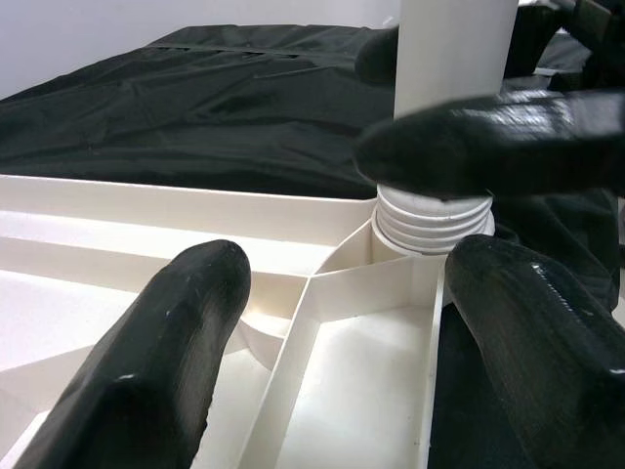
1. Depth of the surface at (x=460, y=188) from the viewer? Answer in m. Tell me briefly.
Estimated at 0.096 m.
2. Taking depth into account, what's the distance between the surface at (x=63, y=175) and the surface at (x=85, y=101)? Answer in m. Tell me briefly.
Roughly 0.154 m.
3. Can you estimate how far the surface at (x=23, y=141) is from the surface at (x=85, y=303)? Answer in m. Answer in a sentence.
It's about 0.252 m.
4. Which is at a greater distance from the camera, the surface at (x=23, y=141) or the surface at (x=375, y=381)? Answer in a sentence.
My answer is the surface at (x=23, y=141).
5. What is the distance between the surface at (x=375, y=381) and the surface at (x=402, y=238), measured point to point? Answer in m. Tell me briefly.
approx 0.058 m
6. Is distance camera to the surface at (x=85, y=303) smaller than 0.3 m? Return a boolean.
true
